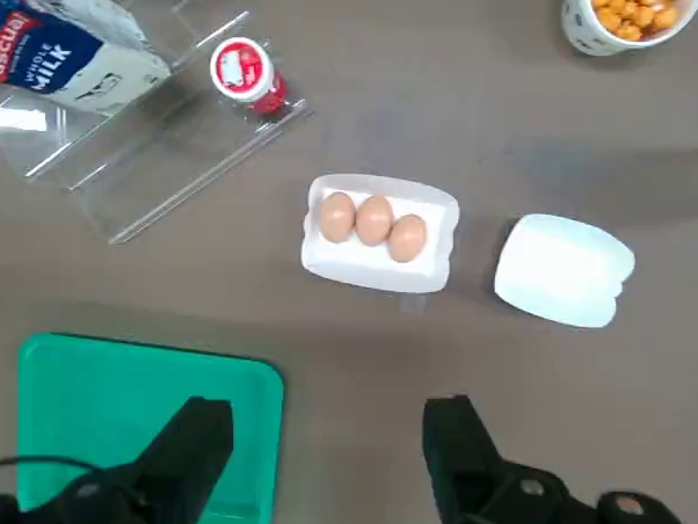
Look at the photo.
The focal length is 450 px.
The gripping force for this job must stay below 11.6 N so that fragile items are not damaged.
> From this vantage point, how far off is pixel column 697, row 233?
Close to 52.8 centimetres.
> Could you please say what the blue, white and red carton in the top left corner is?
It is a carton of milk.
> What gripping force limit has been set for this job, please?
11.6 N
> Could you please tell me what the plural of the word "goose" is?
Geese
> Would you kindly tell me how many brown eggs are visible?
There are three brown eggs.
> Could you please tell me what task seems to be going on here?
A robot seems to be getting ready to handle or sort food items on a table.
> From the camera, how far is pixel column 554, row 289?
I'd say 52.6 centimetres.
